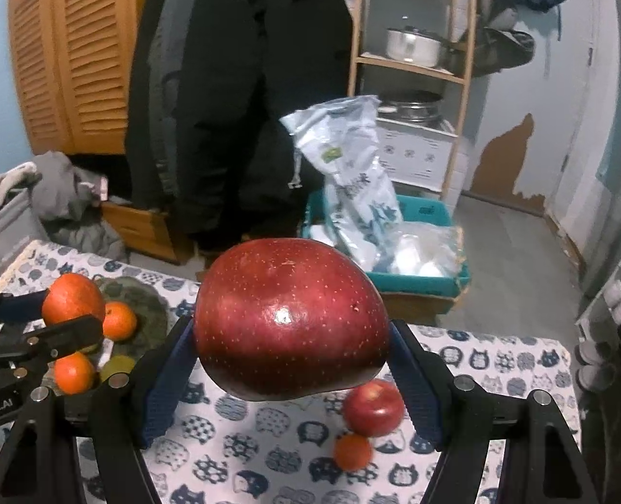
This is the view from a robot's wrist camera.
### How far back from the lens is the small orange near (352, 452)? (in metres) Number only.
0.27

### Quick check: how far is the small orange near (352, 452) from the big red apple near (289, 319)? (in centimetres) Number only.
28

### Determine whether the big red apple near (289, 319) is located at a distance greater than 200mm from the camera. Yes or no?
no

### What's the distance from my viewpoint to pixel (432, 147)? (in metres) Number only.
0.67

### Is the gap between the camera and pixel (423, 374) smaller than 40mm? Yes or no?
no

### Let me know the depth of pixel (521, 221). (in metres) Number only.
1.42

